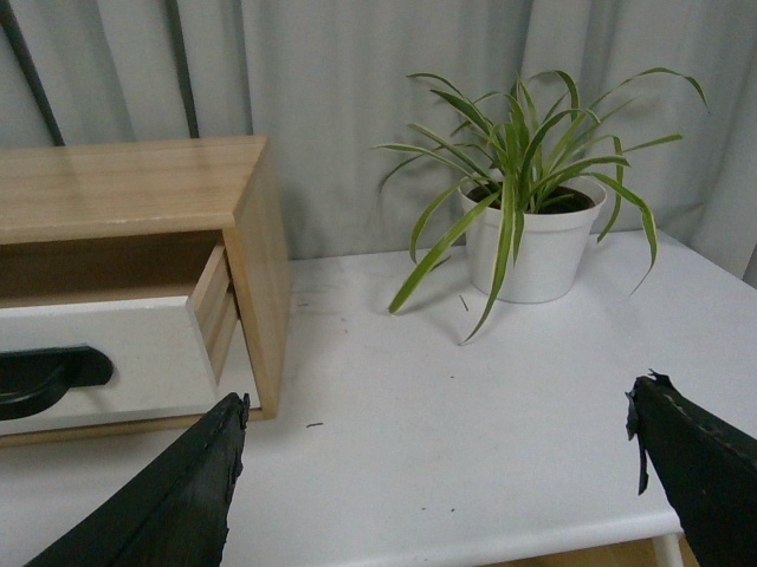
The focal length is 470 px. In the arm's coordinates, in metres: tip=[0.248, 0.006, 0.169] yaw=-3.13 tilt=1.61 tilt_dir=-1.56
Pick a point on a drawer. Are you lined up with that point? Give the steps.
Drawer: at (120, 356)
Going straight down, the gripper lands: below the image
Offset right in the image: about -0.163 m
Offset up in the image: about 0.147 m
Image right, in the arm's axes = (cos(yaw), sin(yaw)) = (cos(-3.13), sin(-3.13)) = (-1.000, -0.012)
Image up, in the arm's axes = (-sin(yaw), cos(yaw)) = (0.012, -1.000)
Move = offset right * image right + offset up * image up = -0.163 * (-1.000, -0.012) + 0.147 * (0.012, -1.000) = (0.165, -0.145) m
Goal = tip + move = (0.248, 0.006) + (0.165, -0.145) = (0.413, -0.139) m
Length of the move = sqrt(0.165^2 + (-0.145)^2) = 0.220 m
Lined up (within 0.02 m)? 0.220 >= 0.02, so no
